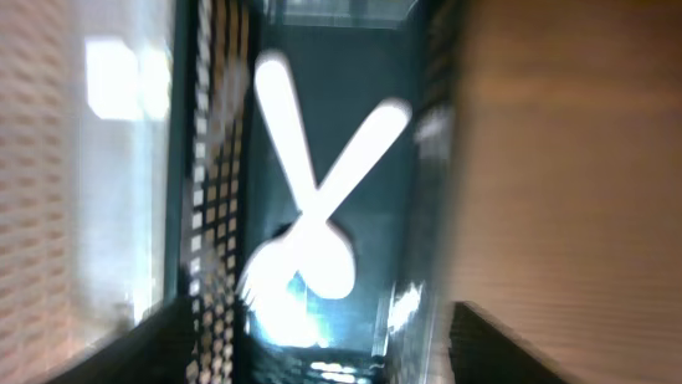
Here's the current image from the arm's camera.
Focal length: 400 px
Determine whether the container at (213, 184) is positioned at a distance of less than 410 mm from the camera.
[A] No [B] Yes
B
Pixel (550, 147) is how far from the camera?
[A] 252 mm [B] 580 mm [C] 881 mm [D] 382 mm
A
depth of the spoon at (329, 259)
[A] 267 mm [B] 982 mm [C] 413 mm [D] 637 mm
A
